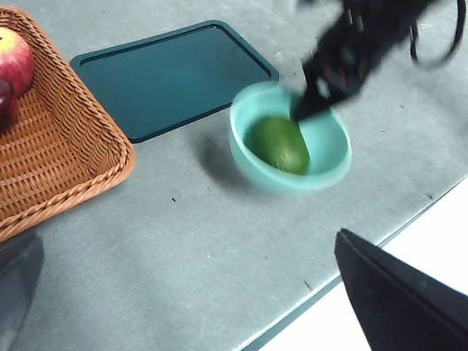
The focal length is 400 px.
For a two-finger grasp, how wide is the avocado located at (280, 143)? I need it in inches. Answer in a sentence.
In reality, the avocado located at (280, 143) is 2 in wide.
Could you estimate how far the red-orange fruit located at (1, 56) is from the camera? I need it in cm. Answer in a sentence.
The red-orange fruit located at (1, 56) appears at a camera distance of 42 cm.
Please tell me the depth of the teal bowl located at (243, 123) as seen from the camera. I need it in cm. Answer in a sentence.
The teal bowl located at (243, 123) appears at a camera distance of 43 cm.
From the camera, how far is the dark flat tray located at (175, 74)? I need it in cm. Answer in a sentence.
In this image, the depth of the dark flat tray located at (175, 74) is roughly 55 cm.
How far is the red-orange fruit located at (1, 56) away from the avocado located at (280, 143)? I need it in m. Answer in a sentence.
The estimated distance from the avocado located at (280, 143) to the red-orange fruit located at (1, 56) is 0.30 m.
